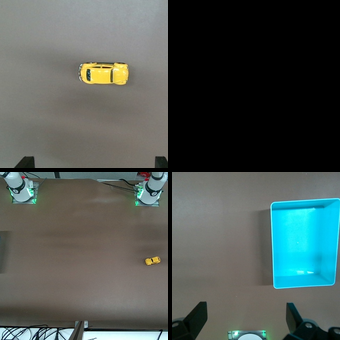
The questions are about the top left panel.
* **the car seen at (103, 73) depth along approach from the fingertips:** 10.5 inches.
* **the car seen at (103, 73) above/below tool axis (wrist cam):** Up 2.4 inches.
